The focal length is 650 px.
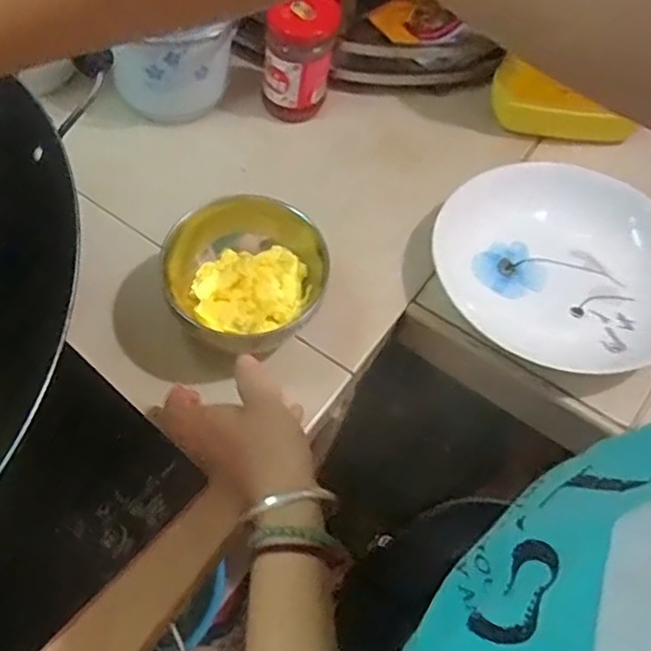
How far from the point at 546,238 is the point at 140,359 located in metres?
0.364

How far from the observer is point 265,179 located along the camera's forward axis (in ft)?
2.079

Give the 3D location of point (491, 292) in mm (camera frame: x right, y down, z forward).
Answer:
(131, -26, 574)

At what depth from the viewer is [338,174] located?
2.118 feet

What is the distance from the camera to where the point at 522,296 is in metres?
0.580

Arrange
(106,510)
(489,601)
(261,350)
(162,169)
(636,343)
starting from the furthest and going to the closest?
(162,169)
(636,343)
(261,350)
(106,510)
(489,601)

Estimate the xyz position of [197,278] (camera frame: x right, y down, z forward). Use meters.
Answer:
(-0.107, -0.039, 0.527)

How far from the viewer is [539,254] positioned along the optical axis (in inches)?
23.87

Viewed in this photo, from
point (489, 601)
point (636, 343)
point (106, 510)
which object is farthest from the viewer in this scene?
point (636, 343)

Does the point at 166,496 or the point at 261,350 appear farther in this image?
the point at 261,350

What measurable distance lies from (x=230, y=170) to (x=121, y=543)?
363mm

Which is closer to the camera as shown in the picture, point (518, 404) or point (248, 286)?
point (248, 286)

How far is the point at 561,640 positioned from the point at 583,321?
1.276 ft

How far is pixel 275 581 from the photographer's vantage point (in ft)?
1.166

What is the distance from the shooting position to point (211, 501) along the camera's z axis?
459mm

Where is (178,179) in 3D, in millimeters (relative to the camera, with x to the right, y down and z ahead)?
(-144, -141, 620)

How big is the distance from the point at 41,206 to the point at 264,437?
22.7 cm

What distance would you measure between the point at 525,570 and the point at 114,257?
43.2 centimetres

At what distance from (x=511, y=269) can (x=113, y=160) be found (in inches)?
14.58

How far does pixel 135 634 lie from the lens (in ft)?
1.377

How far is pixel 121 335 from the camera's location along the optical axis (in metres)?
0.521

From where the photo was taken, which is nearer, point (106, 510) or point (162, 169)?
point (106, 510)

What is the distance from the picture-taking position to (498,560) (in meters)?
0.272
